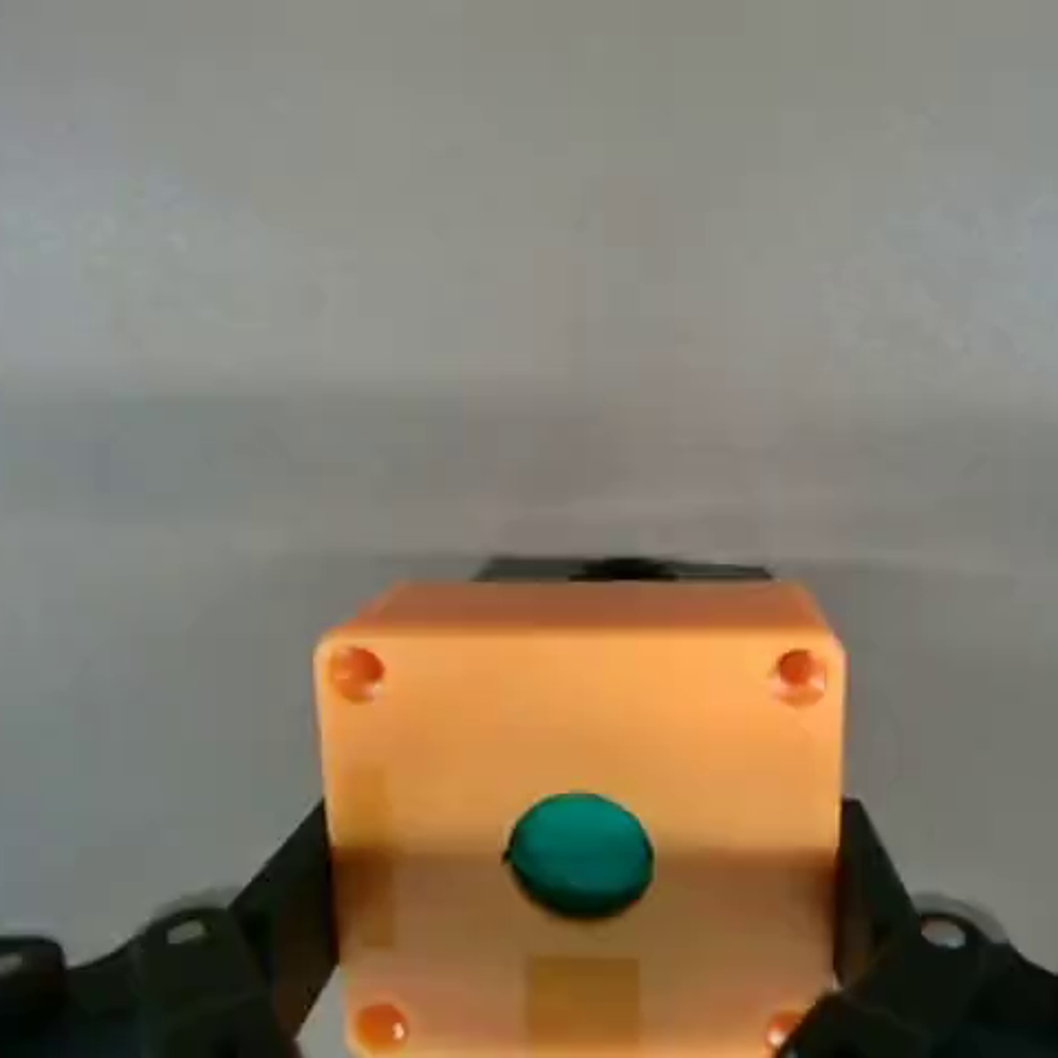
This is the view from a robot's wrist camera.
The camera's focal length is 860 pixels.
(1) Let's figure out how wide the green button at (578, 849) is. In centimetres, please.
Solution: Roughly 2.1 centimetres.
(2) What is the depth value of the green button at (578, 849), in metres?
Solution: Roughly 0.129 metres from the viewpoint.
